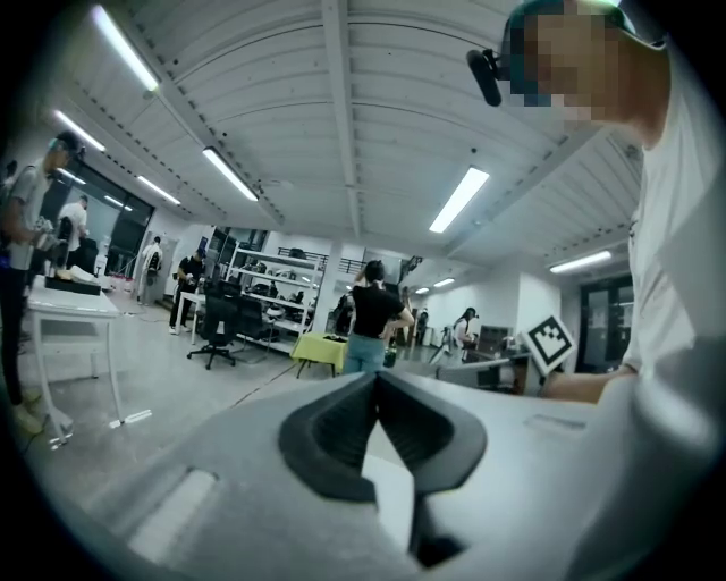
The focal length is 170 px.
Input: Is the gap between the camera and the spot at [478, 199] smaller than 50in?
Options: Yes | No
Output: No
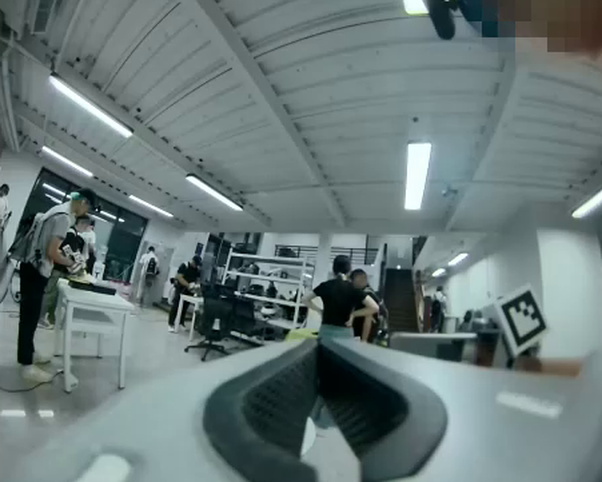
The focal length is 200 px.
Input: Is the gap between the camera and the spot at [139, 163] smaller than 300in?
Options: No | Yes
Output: Yes
